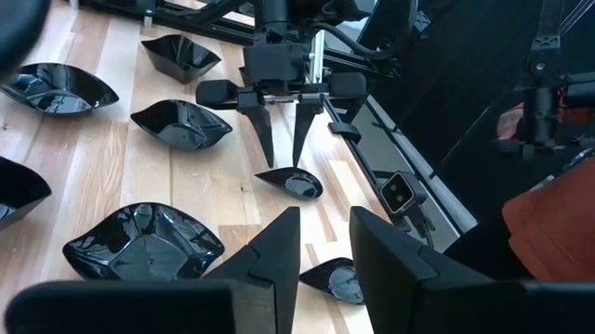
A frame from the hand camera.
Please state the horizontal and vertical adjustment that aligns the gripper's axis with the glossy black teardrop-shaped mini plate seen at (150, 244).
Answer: 13.1 cm to the left and 8.3 cm down
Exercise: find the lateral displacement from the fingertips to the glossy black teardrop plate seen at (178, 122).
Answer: 15.1 cm to the left
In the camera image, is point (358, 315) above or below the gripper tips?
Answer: below
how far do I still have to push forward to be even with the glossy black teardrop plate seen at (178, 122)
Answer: 24.9 cm
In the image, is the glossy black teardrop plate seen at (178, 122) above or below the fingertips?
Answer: above
